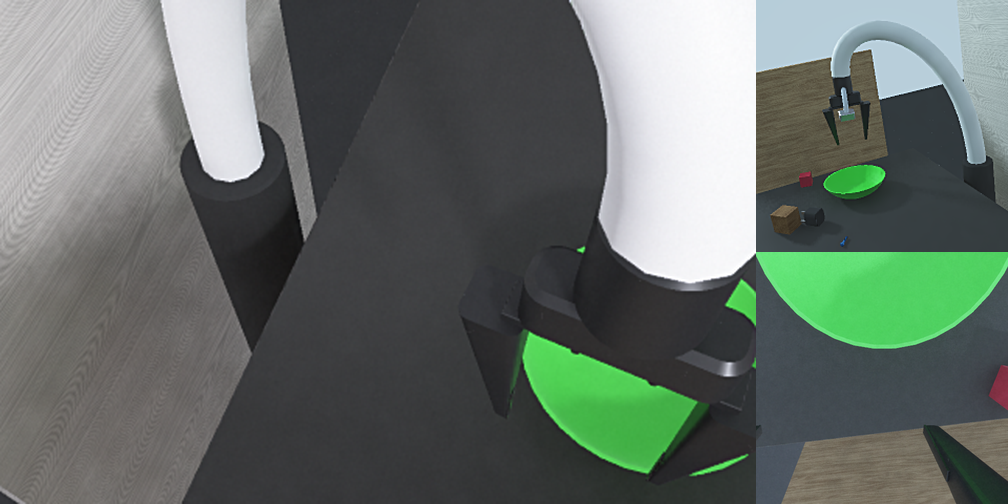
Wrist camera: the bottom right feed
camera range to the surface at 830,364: 20.8 centimeters.
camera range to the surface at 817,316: 15.8 centimeters.
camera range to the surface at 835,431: 23.4 centimeters.
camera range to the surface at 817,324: 15.4 centimeters.
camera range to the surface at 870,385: 22.0 centimeters.
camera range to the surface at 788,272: 15.3 centimeters.
